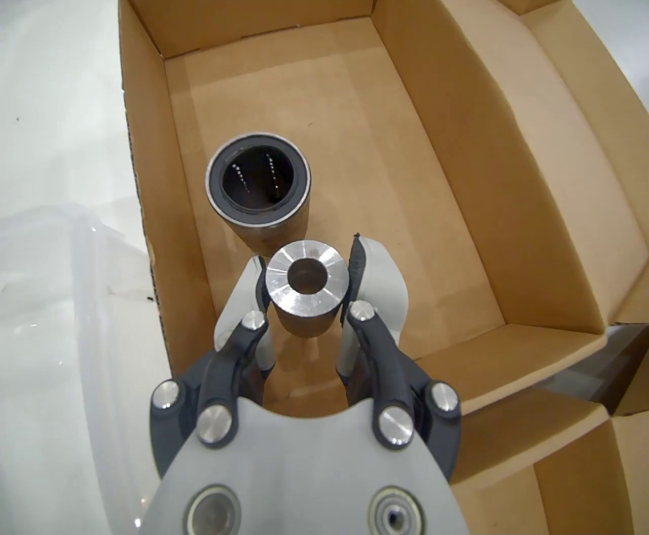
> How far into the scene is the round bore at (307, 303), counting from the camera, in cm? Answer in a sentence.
The round bore at (307, 303) has a depth from the camera of 10.3 cm.
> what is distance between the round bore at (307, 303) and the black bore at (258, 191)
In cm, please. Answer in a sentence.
The round bore at (307, 303) and the black bore at (258, 191) are 7.6 cm apart.
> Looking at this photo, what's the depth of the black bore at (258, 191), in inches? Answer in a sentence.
From the viewpoint of this photo, the black bore at (258, 191) is 5.6 in away.
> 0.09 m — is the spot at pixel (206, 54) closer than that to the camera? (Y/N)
N
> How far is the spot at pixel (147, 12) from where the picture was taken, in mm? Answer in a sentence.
The distance from the camera to the spot at pixel (147, 12) is 168 mm.
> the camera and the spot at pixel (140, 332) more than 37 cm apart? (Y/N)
N
